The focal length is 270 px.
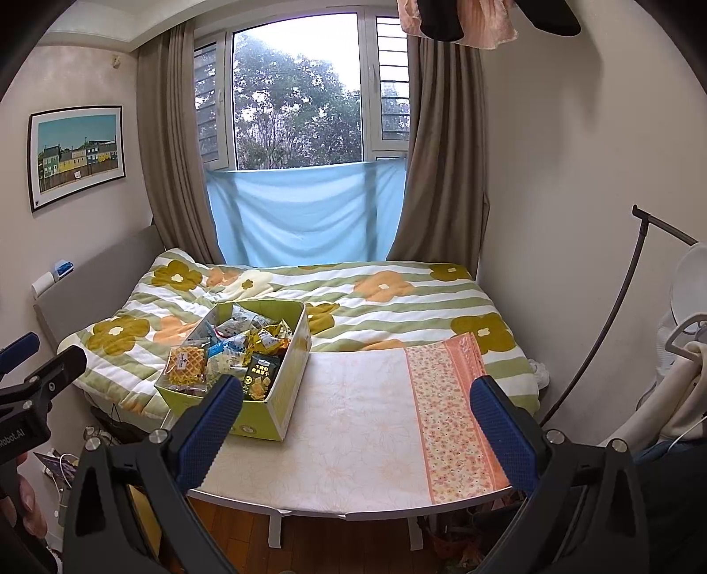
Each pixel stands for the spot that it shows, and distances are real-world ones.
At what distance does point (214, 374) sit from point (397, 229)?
1.410 meters

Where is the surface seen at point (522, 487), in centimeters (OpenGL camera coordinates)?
(5.8, -6.4, -6.4)

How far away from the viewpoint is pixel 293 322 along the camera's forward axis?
0.636 metres

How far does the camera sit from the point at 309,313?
1.128m

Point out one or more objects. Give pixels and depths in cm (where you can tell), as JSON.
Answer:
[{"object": "curved black stand", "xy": [616, 308]}, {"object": "orange floral cloth strip", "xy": [455, 411], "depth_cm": 47.6}]

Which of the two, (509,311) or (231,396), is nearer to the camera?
(231,396)

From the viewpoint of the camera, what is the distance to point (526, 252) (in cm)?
106.9

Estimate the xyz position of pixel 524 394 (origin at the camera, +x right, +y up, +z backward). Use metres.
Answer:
(0.519, -0.285, -0.678)

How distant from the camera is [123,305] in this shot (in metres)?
1.094

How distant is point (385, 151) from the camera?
1.604m

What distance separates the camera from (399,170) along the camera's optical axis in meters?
1.561

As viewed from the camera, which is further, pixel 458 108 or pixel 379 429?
pixel 458 108

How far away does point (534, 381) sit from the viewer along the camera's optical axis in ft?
2.309

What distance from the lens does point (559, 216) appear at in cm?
79.3

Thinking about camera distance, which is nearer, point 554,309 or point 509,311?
point 554,309

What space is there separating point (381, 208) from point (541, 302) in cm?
112.7

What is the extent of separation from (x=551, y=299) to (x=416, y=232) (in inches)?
37.17

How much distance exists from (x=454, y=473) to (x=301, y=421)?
0.292 m
